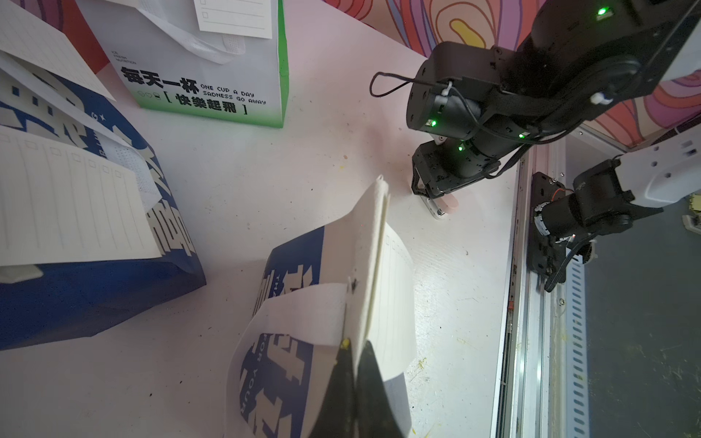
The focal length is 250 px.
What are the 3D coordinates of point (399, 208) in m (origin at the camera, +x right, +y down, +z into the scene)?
(0.078, -0.011, 0.404)

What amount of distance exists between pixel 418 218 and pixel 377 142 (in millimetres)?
145

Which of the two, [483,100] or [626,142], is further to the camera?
[626,142]

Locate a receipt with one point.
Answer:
[394,304]

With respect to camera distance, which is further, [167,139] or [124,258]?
[167,139]

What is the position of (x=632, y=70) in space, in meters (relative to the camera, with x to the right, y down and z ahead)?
(0.190, -0.093, 0.166)

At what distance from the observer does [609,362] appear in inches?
15.64

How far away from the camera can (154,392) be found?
0.263m

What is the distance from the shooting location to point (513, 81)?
0.209 meters

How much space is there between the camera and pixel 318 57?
0.471m

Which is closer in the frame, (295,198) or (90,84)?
(90,84)

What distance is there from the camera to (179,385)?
26.9 centimetres

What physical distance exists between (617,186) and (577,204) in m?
0.056

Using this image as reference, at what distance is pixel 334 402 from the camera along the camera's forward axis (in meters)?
0.065

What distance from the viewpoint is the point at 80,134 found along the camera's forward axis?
190 mm

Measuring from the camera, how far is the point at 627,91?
0.177 m

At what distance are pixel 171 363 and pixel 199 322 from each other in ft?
0.147

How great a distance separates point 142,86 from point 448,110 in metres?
0.387
